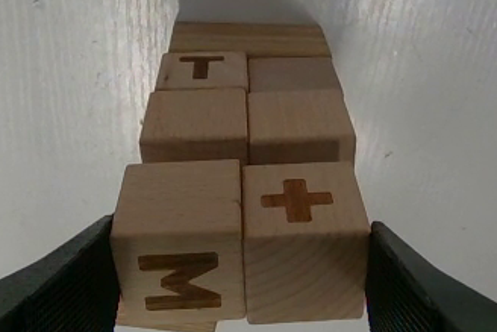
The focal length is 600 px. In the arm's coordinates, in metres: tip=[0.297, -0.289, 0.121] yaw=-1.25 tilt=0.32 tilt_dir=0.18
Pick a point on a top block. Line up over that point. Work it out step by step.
Top block: pixel (194, 70)
Spot straight below the gripper: (243, 228)
Gap right in the image ≈ -0.016 m
Gap up in the image ≈ 0.014 m
Image right, in the arm's axes = (cos(yaw), sin(yaw)) = (cos(-1.25), sin(-1.25)) = (0.315, -0.949)
Image up, in the arm's axes = (-sin(yaw), cos(yaw)) = (0.949, 0.315)
Move = gap right · image right + gap up · image up = -0.016 · (0.315, -0.949) + 0.014 · (0.949, 0.315) = (0.008, 0.020) m
New position = tip + move = (0.297, -0.289) + (0.008, 0.020) = (0.305, -0.269) m
Length of the move = √(0.008² + 0.020²) = 0.022 m
Already lined up (within 0.02 m)? 0.022 ≥ 0.02, so no
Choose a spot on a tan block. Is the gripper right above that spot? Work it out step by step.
Tan block: pixel (308, 229)
Spot straight below the gripper: (243, 228)
Gap right in the image ≈ 0.014 m
Gap up in the image ≈ 0.008 m
Image right, in the arm's axes = (cos(yaw), sin(yaw)) = (cos(-1.25), sin(-1.25)) = (0.315, -0.949)
Image up, in the arm's axes = (-sin(yaw), cos(yaw)) = (0.949, 0.315)
Move = gap right · image right + gap up · image up = 0.014 · (0.315, -0.949) + 0.008 · (0.949, 0.315) = (0.012, -0.011) m
New position = tip + move = (0.297, -0.289) + (0.012, -0.011) = (0.309, -0.300) m
Length of the move = √(0.012² + (-0.011)²) = 0.016 m
Lined up (within 0.02 m)? 0.016 < 0.02, so yes
